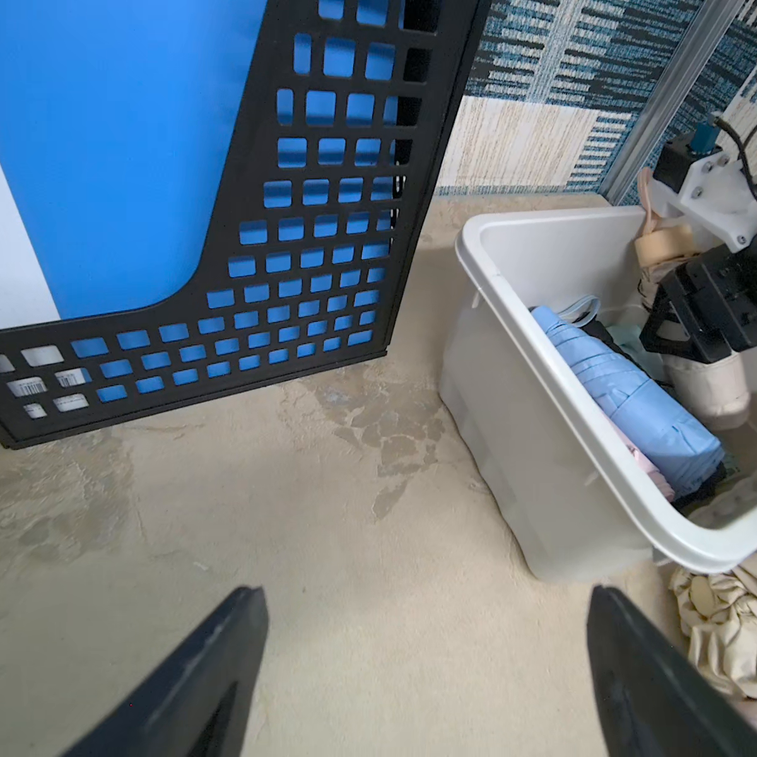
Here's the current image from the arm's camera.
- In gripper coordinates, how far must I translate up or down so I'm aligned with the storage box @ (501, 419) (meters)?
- The up/down offset of the storage box @ (501, 419) from the tool axis, in the gripper's own frame, is 0.062m down.
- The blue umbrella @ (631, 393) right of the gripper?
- yep
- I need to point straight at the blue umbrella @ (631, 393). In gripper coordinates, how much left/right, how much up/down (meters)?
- Aligning the claw with the blue umbrella @ (631, 393) in gripper coordinates takes 0.134m right and 0.055m down.
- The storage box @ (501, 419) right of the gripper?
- yep
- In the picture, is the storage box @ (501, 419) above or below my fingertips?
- The storage box @ (501, 419) appears above the fingertips in the picture.
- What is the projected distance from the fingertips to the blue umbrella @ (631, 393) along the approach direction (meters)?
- Moving straight along its axis, the tool tip reaches the level of the blue umbrella @ (631, 393) after 0.184m.
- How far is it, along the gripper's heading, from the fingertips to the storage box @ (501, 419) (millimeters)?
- Counting only the direction the gripper points, the storage box @ (501, 419) is ahead of the jaw tips by 166mm.
